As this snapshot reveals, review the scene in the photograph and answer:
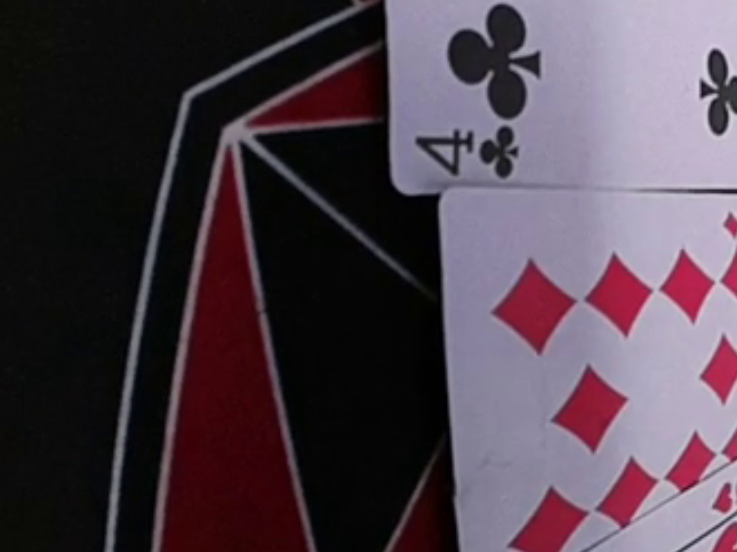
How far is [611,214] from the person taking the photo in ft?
0.351

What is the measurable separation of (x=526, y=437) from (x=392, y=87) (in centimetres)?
4.8

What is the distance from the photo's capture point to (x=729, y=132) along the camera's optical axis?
0.404 ft

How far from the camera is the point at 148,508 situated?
0.238 ft

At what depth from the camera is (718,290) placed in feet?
0.400

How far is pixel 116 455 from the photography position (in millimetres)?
71

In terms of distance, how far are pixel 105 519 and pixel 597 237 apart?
0.075m

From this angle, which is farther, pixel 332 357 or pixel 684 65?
pixel 684 65

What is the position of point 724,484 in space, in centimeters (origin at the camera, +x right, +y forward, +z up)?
(6.4, 12.4, -3.8)

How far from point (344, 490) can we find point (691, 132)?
82 millimetres

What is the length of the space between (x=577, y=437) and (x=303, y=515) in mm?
42

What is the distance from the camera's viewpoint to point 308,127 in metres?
0.083

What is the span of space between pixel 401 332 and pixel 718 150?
7.1 cm

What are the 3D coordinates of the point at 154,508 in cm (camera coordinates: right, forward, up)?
(-2.2, 7.3, -2.3)

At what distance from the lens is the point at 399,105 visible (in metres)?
0.088

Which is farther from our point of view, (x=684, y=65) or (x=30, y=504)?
(x=684, y=65)

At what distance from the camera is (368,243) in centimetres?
8.7

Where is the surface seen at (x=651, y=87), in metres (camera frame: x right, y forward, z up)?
(0.044, 0.112, 0.030)

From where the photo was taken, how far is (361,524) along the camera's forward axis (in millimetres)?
86

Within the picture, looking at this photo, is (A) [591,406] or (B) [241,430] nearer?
(B) [241,430]
